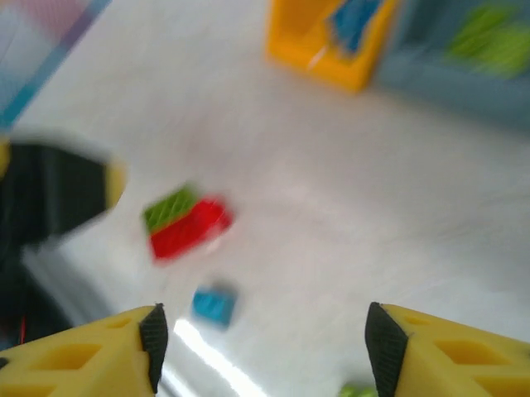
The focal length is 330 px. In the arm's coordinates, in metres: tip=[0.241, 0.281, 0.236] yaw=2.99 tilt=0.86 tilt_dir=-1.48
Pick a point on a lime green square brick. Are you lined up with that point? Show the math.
Lime green square brick: at (174, 207)
Going straight down, the gripper lands at: (332, 322)
Offset right in the picture ≈ -0.156 m
Offset up in the picture ≈ 0.118 m
Picture right, in the arm's axes = (cos(yaw), sin(yaw)) = (cos(2.99), sin(2.99)) = (-0.989, 0.151)
Picture up, in the arm's axes = (-sin(yaw), cos(yaw)) = (-0.151, -0.989)
Move = offset right × picture right + offset up × picture up = -0.156 × (-0.989, 0.151) + 0.118 × (-0.151, -0.989) = (0.136, -0.140) m
Goal = tip + move = (0.241, 0.281) + (0.136, -0.140) = (0.377, 0.141) m
Length of the move = √(0.136² + (-0.140)²) = 0.195 m
Lined up (within 0.02 m)? 0.195 ≥ 0.02, so no
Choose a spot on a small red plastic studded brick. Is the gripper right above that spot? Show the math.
Small red plastic studded brick: at (209, 218)
Going straight down, the gripper lands at: (332, 322)
Offset right in the picture ≈ -0.109 m
Offset up in the picture ≈ 0.098 m
Picture right, in the arm's axes = (cos(yaw), sin(yaw)) = (cos(2.99), sin(2.99)) = (-0.989, 0.151)
Picture up, in the arm's axes = (-sin(yaw), cos(yaw)) = (-0.151, -0.989)
Move = offset right × picture right + offset up × picture up = -0.109 × (-0.989, 0.151) + 0.098 × (-0.151, -0.989) = (0.093, -0.113) m
Goal = tip + move = (0.241, 0.281) + (0.093, -0.113) = (0.334, 0.168) m
Length of the move = √(0.093² + (-0.113)²) = 0.146 m
Lined up (within 0.02 m)? 0.146 ≥ 0.02, so no
